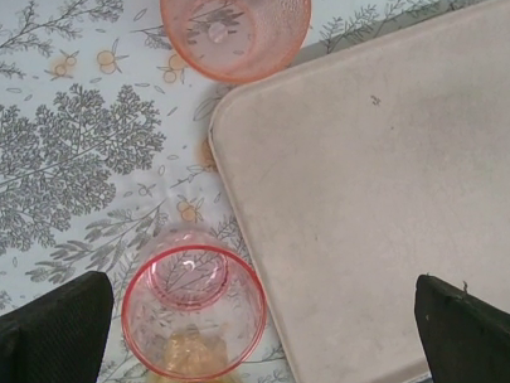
Q1. How much more forward travel do the fingers need to be level with the tray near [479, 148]?
A1. about 21.6 cm

Q2. How far do I need to slide sideways to line up with the tray?
A2. right: 17.2 cm

